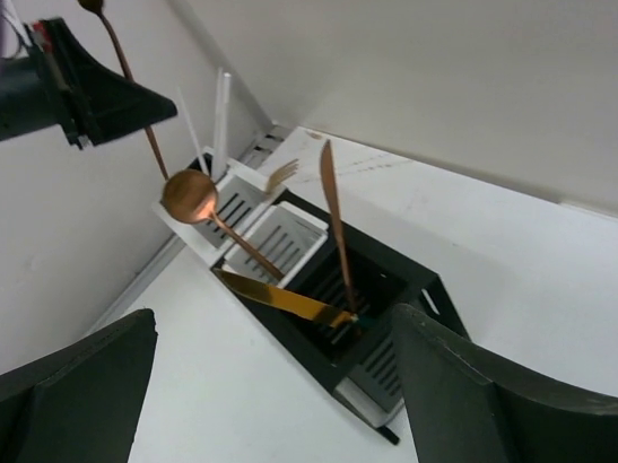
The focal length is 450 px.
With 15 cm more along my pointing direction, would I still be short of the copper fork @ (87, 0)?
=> Yes
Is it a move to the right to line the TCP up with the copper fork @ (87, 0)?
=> No
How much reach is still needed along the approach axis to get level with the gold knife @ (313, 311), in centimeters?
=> Roughly 11.2 cm.
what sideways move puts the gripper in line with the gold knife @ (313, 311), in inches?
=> That's 1.0 in right.
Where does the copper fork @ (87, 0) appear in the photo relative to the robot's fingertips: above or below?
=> The copper fork @ (87, 0) appears above the robot's fingertips in the photo.
